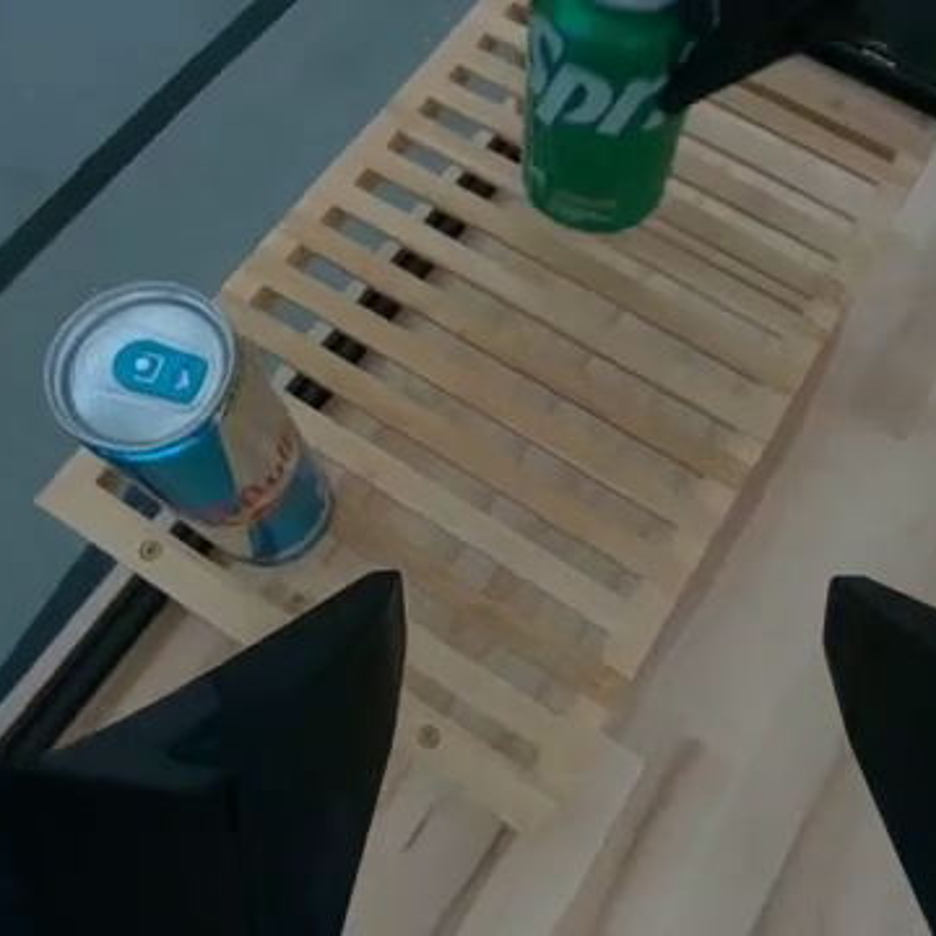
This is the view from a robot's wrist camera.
Operator: From this camera angle, which side of the slim can at (157, 380) should you avoid searching to find the green aluminium can at (609, 42): left or right?
Robot: left
Operator: Which way, left or right, would the green aluminium can at (609, 42) travel in the picture if someone kicked it straight away from the slim can at (157, 380)?
Robot: right
Operator: Turn the image a quarter turn anticlockwise: which of the green aluminium can at (609, 42) or the slim can at (157, 380) is then nearer the left-hand edge?
Robot: the green aluminium can
